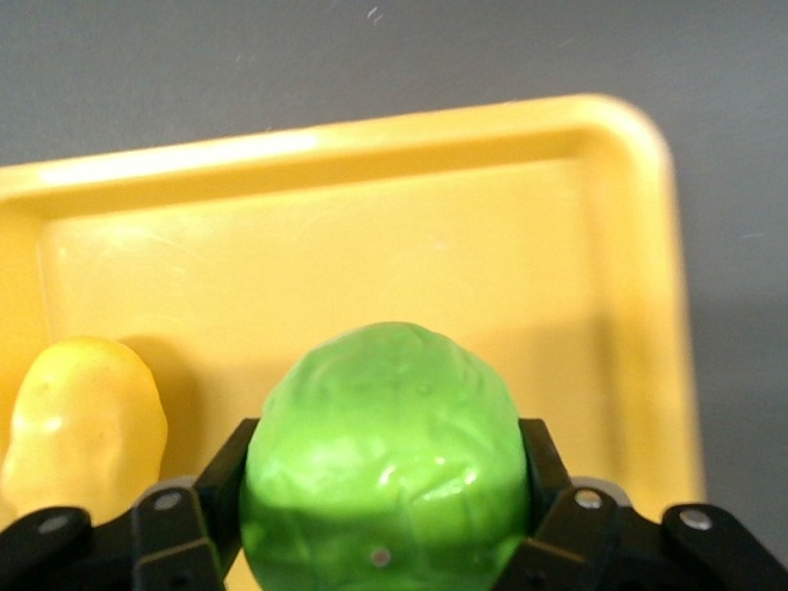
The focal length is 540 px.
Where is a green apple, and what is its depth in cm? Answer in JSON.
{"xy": [383, 463], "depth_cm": 11.2}
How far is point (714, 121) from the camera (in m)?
0.261
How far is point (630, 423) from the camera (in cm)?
25.7
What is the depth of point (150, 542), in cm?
10.0
